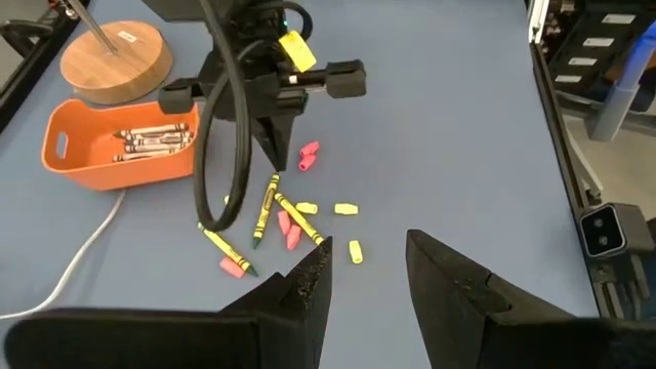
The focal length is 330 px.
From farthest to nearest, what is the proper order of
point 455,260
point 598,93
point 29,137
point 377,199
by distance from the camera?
point 598,93 → point 29,137 → point 377,199 → point 455,260

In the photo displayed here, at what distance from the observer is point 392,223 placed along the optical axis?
36.2 cm

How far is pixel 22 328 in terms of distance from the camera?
0.036m

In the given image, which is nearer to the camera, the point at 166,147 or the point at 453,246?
the point at 453,246

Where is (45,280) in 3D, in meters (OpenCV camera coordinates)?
(-0.300, 0.097, 0.344)

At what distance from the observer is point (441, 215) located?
0.366 m

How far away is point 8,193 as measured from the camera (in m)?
0.395

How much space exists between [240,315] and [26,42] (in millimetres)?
710

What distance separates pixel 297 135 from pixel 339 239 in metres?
0.147

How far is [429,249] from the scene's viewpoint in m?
0.088

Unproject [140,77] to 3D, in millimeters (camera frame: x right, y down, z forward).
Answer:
(-258, -150, 446)

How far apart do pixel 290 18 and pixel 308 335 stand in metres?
0.556

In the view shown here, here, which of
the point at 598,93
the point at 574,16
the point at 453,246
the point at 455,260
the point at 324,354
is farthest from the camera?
the point at 598,93

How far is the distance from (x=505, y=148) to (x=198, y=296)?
389 mm

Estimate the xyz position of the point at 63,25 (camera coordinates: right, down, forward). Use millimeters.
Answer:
(-425, -258, 520)

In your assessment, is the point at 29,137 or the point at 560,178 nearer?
the point at 560,178

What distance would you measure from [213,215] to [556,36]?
0.658 meters

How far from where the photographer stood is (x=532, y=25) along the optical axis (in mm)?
491

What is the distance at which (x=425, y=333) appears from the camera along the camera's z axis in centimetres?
8.7

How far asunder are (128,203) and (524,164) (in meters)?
0.469

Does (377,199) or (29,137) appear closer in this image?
(377,199)

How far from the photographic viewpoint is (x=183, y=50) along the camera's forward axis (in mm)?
503

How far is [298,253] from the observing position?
0.350 meters
